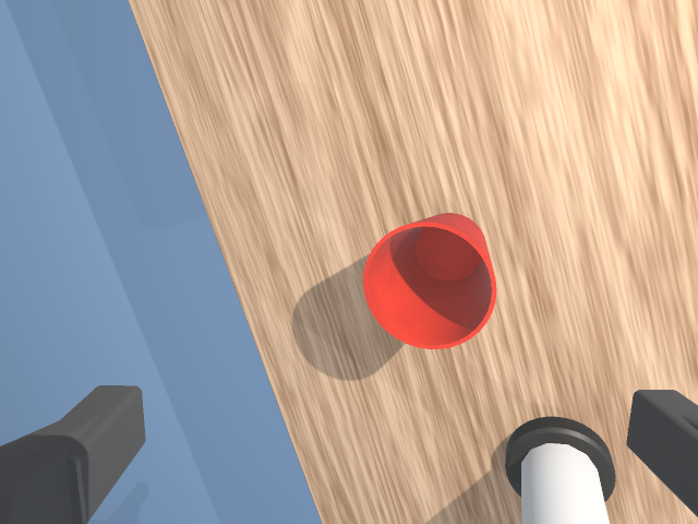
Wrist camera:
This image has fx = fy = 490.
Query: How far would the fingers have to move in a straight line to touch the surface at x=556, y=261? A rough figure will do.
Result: Around 33 cm
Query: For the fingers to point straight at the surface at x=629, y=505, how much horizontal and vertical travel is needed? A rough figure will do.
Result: Right 24 cm; down 24 cm
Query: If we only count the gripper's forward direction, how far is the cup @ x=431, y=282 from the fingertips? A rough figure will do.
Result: Around 31 cm
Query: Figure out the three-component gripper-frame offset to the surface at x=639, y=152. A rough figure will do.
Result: Right 21 cm; up 6 cm; forward 27 cm
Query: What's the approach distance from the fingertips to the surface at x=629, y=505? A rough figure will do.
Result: Around 28 cm
